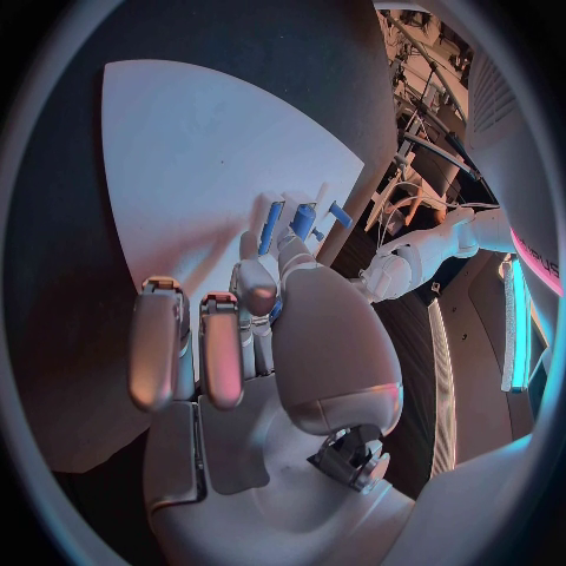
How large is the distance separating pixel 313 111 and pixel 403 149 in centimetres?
143.2

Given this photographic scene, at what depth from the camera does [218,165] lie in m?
0.085

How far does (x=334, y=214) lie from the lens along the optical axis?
25.6 cm

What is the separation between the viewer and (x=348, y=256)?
181.0 centimetres

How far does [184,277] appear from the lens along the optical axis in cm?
11.8

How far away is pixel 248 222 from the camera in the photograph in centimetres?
14.0

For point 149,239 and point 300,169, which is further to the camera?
point 300,169

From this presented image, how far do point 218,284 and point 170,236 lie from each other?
80mm

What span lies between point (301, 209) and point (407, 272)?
32.1cm

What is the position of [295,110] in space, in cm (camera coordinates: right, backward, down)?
(1.3, -9.6, -10.7)

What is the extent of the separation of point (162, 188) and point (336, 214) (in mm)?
250

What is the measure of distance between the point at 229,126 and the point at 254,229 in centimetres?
8.3

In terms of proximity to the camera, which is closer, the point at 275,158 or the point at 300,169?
the point at 275,158

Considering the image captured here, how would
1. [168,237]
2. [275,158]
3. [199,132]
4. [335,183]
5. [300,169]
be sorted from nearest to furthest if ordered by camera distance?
1. [199,132]
2. [168,237]
3. [275,158]
4. [300,169]
5. [335,183]

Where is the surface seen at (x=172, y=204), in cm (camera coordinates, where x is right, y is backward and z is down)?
(-6.2, -7.7, -3.6)

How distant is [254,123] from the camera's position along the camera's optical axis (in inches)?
3.26

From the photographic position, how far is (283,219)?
15.6cm

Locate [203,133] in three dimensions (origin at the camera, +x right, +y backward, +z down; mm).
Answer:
(-41, -66, -64)

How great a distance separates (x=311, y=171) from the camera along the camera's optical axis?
0.163 meters

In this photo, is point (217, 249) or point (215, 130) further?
point (217, 249)

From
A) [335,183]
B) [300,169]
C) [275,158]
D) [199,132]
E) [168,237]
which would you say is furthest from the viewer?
[335,183]

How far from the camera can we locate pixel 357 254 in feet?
6.139
